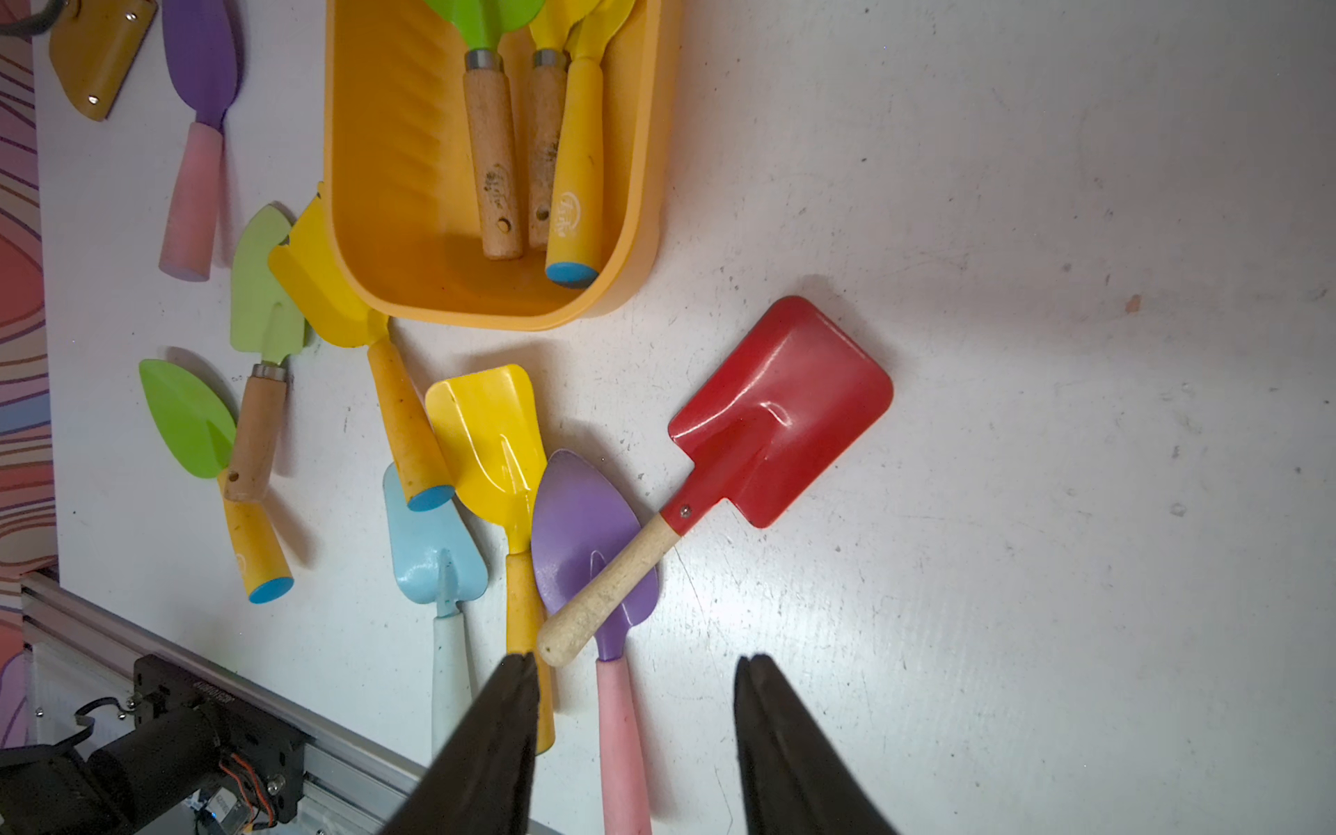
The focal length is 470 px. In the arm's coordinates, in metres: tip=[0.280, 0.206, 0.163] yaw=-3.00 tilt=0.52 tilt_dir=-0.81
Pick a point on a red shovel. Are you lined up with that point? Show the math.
Red shovel: pixel (795, 392)
Going straight down, the gripper lands at: (743, 510)
Gap right in the picture ≈ 0.024 m
Gap up in the picture ≈ 0.056 m
Picture right, in the arm's axes = (cos(yaw), sin(yaw)) = (cos(-3.00), sin(-3.00)) = (-0.990, -0.141)
Picture up, in the arm's axes = (-sin(yaw), cos(yaw)) = (0.141, -0.990)
Move = gap right · picture right + gap up · picture up = 0.024 · (-0.990, -0.141) + 0.056 · (0.141, -0.990) = (-0.016, -0.059) m
Goal = tip + move = (0.280, 0.206) + (-0.016, -0.059) = (0.264, 0.147) m
Distance to move = √((-0.016)² + (-0.059)²) = 0.061 m
Lined up (within 0.02 m)? 0.061 ≥ 0.02, so no
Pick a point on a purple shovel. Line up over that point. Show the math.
Purple shovel: pixel (586, 526)
Going straight down, the gripper lands at: (743, 510)
Gap right in the picture ≈ -0.085 m
Gap up in the picture ≈ -0.014 m
Picture right, in the arm's axes = (cos(yaw), sin(yaw)) = (cos(-3.00), sin(-3.00)) = (-0.990, -0.141)
Picture up, in the arm's axes = (-sin(yaw), cos(yaw)) = (0.141, -0.990)
Move = gap right · picture right + gap up · picture up = -0.085 · (-0.990, -0.141) + (-0.014) · (0.141, -0.990) = (0.082, 0.026) m
Goal = tip + move = (0.280, 0.206) + (0.082, 0.026) = (0.362, 0.232) m
Distance to move = √(0.082² + 0.026²) = 0.086 m
Lined up before the move (within 0.02 m)? 0.086 ≥ 0.02, so no
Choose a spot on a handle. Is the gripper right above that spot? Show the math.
Handle: pixel (192, 213)
Going straight down, the gripper lands at: (743, 510)
Gap right in the picture ≈ -0.372 m
Gap up in the picture ≈ 0.168 m
Picture right, in the arm's axes = (cos(yaw), sin(yaw)) = (cos(-3.00), sin(-3.00)) = (-0.990, -0.141)
Picture up, in the arm's axes = (-sin(yaw), cos(yaw)) = (0.141, -0.990)
Move = gap right · picture right + gap up · picture up = -0.372 · (-0.990, -0.141) + 0.168 · (0.141, -0.990) = (0.392, -0.114) m
Goal = tip + move = (0.280, 0.206) + (0.392, -0.114) = (0.672, 0.092) m
Distance to move = √(0.392² + (-0.114)²) = 0.408 m
Lined up (within 0.02 m)? 0.408 ≥ 0.02, so no
